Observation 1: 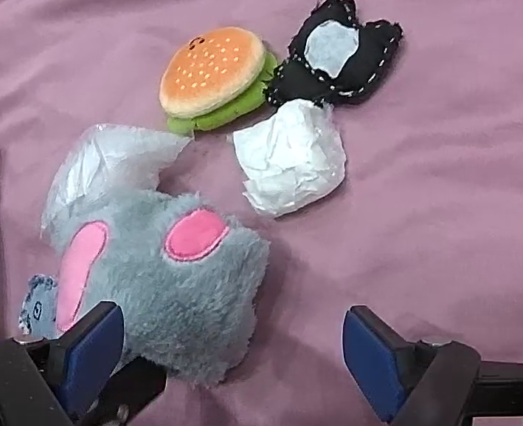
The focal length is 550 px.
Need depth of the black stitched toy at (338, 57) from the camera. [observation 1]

23.9 cm.

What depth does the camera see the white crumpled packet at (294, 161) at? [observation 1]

21.4 cm.

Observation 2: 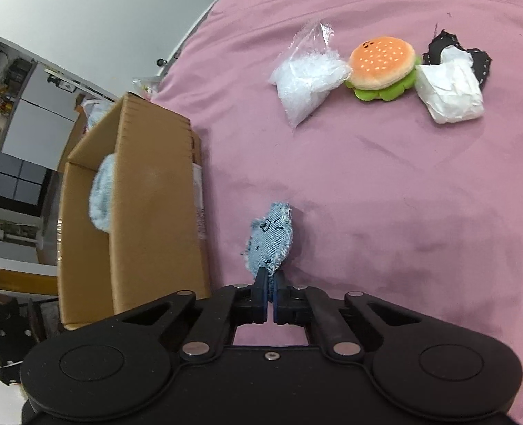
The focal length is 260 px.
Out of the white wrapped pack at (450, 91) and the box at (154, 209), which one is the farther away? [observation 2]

The box.

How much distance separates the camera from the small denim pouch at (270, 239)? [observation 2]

14.6 cm.

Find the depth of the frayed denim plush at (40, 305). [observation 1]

27.5 cm.

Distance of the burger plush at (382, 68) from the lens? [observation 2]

14.1 cm.

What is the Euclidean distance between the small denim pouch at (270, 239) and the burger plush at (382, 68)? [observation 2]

13.7 cm.

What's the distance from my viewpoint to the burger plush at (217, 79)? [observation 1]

25.3 cm.

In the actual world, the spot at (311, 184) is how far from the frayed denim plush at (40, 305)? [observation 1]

16.1 cm.

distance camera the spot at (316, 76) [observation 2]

16.2 cm.

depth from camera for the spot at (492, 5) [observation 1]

22.3 cm.

